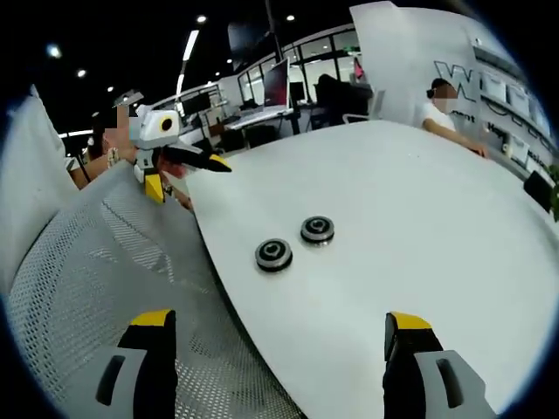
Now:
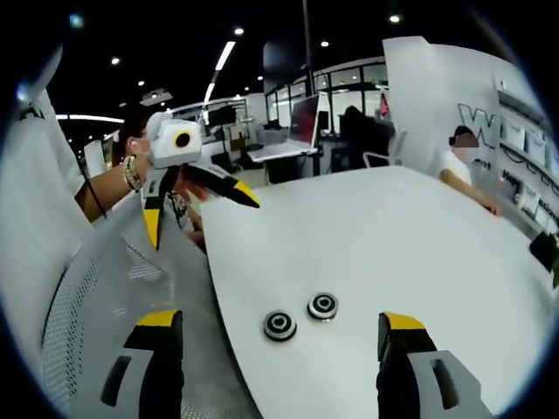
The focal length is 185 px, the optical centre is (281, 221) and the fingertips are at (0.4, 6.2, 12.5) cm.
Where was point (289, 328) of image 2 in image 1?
[283, 254]
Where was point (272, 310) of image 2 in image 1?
[263, 240]
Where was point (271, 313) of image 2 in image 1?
[263, 243]
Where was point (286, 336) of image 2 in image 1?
[281, 264]
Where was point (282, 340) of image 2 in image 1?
[277, 268]
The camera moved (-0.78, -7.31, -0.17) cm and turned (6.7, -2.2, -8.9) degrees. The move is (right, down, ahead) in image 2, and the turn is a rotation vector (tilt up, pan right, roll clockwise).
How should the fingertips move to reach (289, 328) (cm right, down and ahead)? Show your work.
Same point in image 1: (283, 254)
Lens distortion: too large to triangulate
Depth by eye ≈ 20.2 cm
Right of the camera ≈ 1.0 cm
Down from the camera ≈ 13.2 cm
From the fingertips = (right, down, depth) − fingertips = (1.0, 13.2, 20.2) − (0.4, 6.2, 12.5) = (0.6, 7.0, 7.7) cm
Between the fingers? no
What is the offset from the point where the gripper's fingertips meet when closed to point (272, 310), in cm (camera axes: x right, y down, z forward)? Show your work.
Same point in image 1: (263, 240)
Lens distortion: too large to triangulate
Depth by eye ≈ 24.6 cm
Right of the camera ≈ -1.4 cm
Down from the camera ≈ 12.8 cm
From the fingertips = (right, down, depth) − fingertips = (-1.4, 12.8, 24.6) − (0.4, 6.2, 12.5) = (-1.8, 6.6, 12.1) cm
Between the fingers? no
